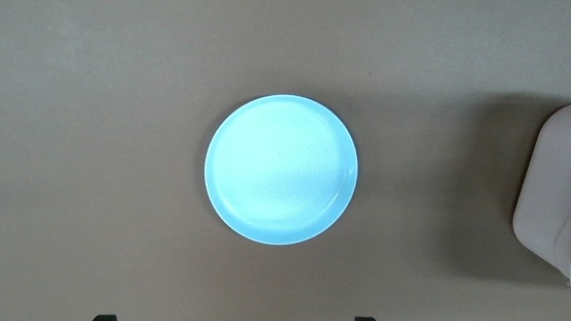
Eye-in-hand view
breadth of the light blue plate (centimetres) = 18.5
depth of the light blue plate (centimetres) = 49.5
